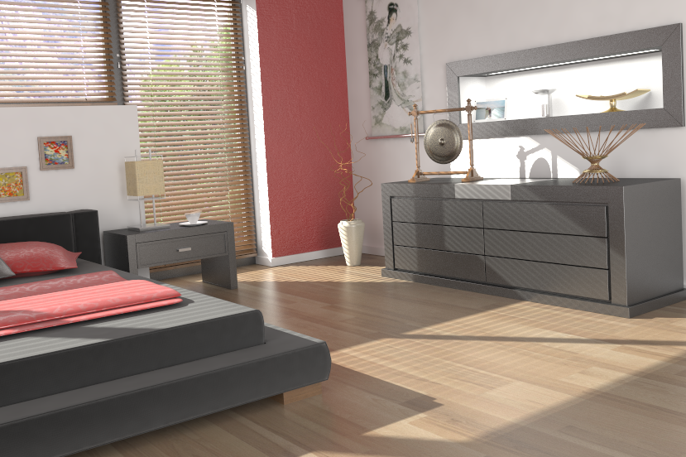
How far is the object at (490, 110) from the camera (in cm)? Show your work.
Edge pixels: (474, 111), (505, 109)
Physical size ≈ 20.0 cm
Size in the image = √((505 − 474)² + (111 − 109)²) = 31 px
Focal length ≈ 730 px
Distance from the camera = focal length × physical size ÷ size in the image = 730 × 20.0 ÷ 31 = 471.0 cm
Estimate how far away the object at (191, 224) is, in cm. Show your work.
Edge pixels: (178, 224), (208, 222)
Physical size ≈ 18.6 cm
Size in the image = √((208 − 178)² + (224 − 222)²) = 30 px
Distance from the camera = focal length × physical size ÷ size in the image = 730 × 18.6 ÷ 30 = 452.6 cm
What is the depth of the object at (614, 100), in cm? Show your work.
Edge pixels: (576, 97), (650, 89)
Physical size ≈ 41.3 cm
Size in the image = √((650 − 576)² + (97 − 89)²) = 74 px
Distance from the camera = focal length × physical size ÷ size in the image = 730 × 41.3 ÷ 74 = 407.4 cm
